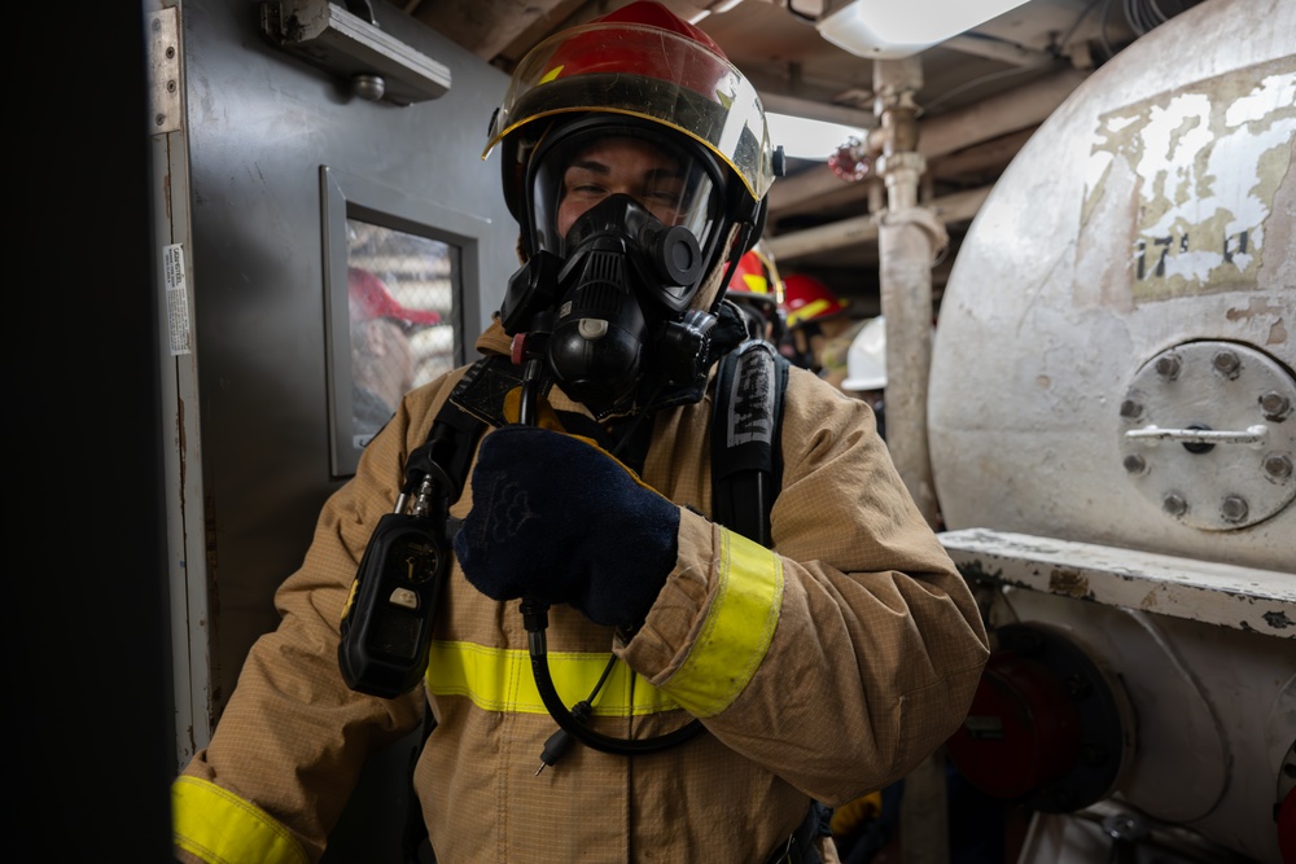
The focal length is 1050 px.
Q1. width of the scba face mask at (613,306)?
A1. approx. 17.8 centimetres

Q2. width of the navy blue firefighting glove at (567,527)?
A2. approx. 11.8 centimetres

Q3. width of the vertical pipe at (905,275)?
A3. approx. 9.0 centimetres

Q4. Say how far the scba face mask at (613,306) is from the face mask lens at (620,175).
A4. approx. 18.5 centimetres

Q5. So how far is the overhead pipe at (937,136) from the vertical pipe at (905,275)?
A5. approx. 54.4 centimetres

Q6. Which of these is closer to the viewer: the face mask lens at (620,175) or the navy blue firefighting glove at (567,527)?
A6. the navy blue firefighting glove

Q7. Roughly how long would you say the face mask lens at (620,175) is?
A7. approx. 17.5 centimetres

